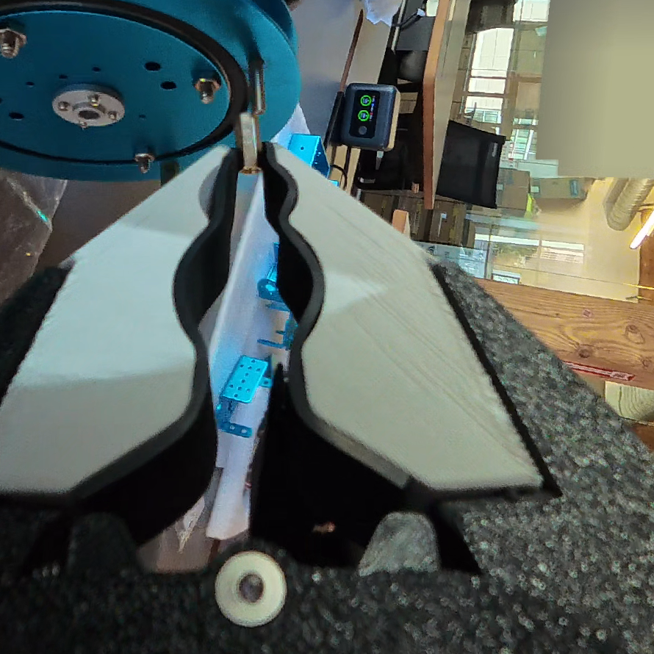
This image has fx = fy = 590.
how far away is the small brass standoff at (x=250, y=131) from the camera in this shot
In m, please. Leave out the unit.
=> 0.129
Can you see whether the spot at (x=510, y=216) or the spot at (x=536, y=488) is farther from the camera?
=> spot at (x=510, y=216)
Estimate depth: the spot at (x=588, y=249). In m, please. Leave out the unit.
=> 4.813
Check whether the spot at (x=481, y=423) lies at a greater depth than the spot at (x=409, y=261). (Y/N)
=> N
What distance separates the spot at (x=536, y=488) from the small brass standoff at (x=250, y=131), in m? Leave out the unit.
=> 0.093
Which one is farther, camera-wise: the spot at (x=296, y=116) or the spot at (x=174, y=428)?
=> spot at (x=296, y=116)
